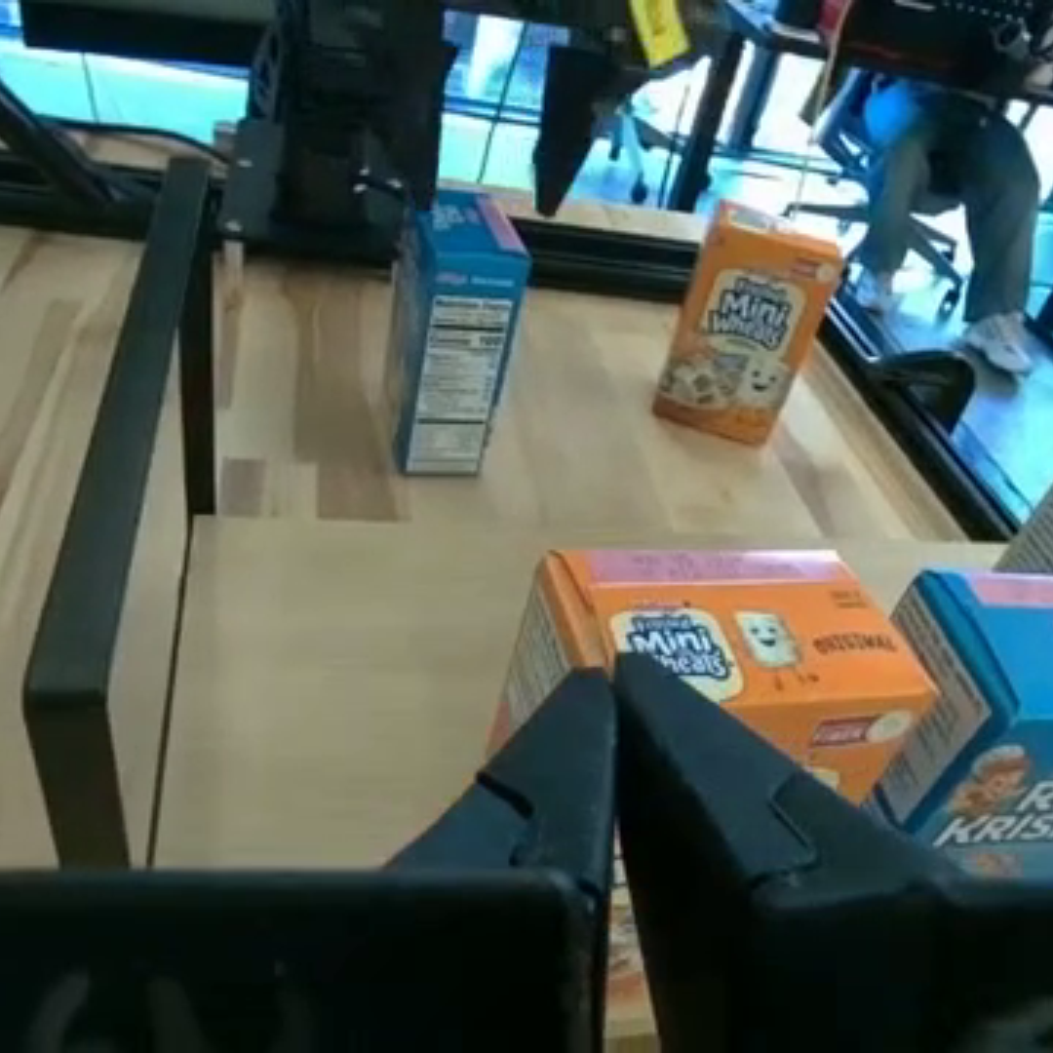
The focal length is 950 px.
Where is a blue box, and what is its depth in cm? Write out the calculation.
Pixel: (460, 282)
Edges: (426, 473), (476, 194)
Apparent size = √((476 - 426)² + (473 - 194)²) = 283 px
Actual size ≈ 13.5 cm
Depth = focal length · actual size / apparent size = 950 · 13.5 / 283 = 45.3 cm
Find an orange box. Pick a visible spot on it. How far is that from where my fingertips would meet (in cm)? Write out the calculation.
Where the fingertips would meet: pixel (618, 690), depth ≈ 10.9 cm
Orange box: pixel (764, 279), depth ≈ 51.2 cm
Ahead = object depth - fingertip depth = 51.2 - 10.9 = 40.3 cm
Right of the fingertips ≈ 11.8 cm
Down from the fingertips ≈ -15.3 cm
Straight-line distance = √(ahead² + right² + down²) = √(40.3² + 11.8² + (-15.3)²) = 44.7 cm
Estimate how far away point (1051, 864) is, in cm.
23.2
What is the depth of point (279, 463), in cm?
46.6
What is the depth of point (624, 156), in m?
3.431
